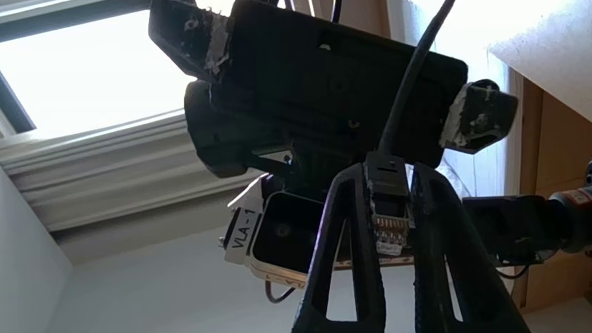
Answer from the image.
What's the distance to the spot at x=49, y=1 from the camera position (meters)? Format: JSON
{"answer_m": 3.022}
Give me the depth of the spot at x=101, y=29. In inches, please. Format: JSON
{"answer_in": 130.1}
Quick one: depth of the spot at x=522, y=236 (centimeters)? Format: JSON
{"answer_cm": 55.8}
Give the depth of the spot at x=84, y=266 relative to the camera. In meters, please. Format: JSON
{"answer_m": 3.622}
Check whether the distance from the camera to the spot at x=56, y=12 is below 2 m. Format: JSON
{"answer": false}
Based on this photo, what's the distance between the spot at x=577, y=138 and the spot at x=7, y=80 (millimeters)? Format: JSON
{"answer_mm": 3492}
